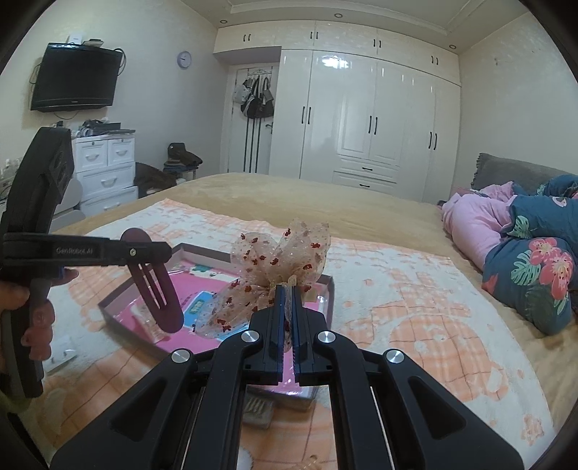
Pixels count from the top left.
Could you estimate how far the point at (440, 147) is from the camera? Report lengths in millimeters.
Approximately 2075 millimeters.
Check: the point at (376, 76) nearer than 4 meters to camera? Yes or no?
Yes.
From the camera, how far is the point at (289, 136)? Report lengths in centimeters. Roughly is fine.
Approximately 248 centimeters.
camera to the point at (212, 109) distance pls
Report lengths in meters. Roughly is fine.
Approximately 2.72 meters.
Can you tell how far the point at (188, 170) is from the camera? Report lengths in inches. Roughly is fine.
Approximately 84 inches.
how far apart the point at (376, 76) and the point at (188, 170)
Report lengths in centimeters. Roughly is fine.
Approximately 245 centimeters.
